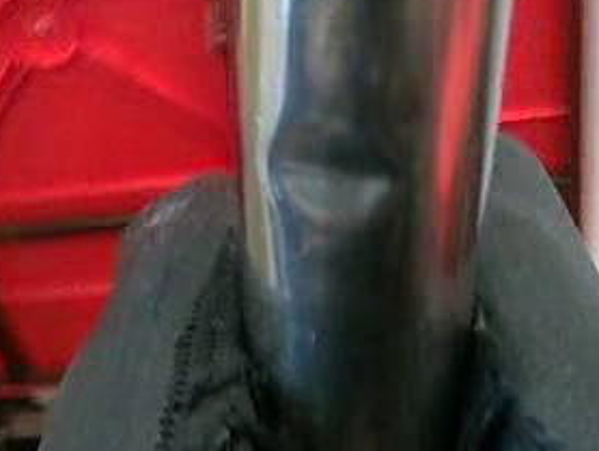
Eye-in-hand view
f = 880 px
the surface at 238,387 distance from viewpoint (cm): 6.3
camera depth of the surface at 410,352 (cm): 6.4
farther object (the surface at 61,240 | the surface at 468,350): surface at 61,240
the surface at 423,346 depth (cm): 6.4
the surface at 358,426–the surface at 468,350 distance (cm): 1.0
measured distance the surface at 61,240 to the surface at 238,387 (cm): 84.5
